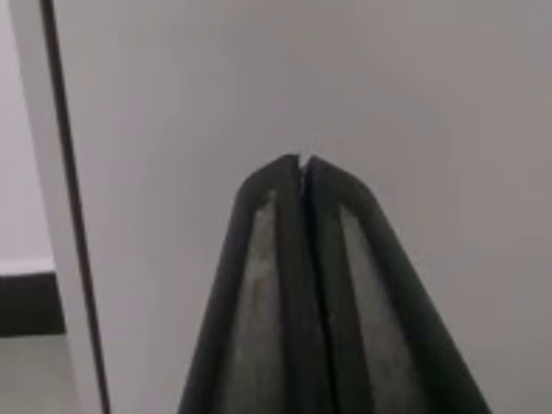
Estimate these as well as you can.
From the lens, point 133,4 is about 10.1 inches away.
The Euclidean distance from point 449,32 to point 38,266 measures 19.4 inches.
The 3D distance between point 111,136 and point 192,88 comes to 1.2 inches.
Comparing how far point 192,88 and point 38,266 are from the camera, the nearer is point 192,88.
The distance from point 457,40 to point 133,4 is 3.9 inches.
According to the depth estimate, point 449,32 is 11.1 inches from the camera.
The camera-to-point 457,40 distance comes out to 11.3 inches.
